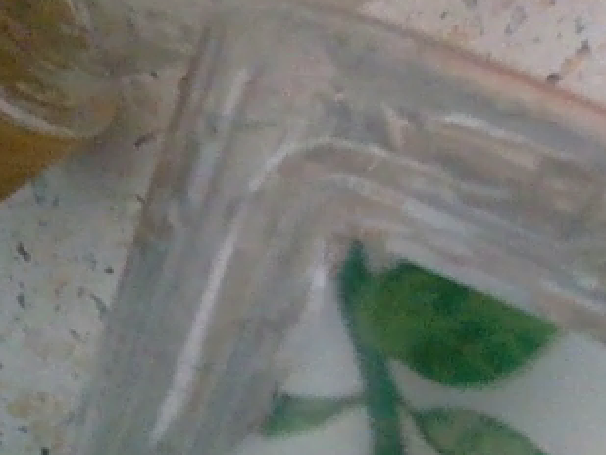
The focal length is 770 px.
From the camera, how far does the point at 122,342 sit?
0.107 metres

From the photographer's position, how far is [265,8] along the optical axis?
0.101 metres

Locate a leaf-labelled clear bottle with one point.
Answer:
(471, 454)

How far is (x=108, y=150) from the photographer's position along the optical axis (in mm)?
108

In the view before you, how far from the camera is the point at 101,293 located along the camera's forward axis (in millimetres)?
110

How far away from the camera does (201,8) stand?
103 mm

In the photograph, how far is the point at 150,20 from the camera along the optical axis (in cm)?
10.5

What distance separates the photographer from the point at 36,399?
0.373 feet

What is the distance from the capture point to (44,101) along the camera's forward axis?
7.9 cm

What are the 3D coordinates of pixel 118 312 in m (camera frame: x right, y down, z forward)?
(-0.026, 0.012, 0.108)

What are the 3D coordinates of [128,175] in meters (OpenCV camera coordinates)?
(-0.024, -0.007, 0.108)
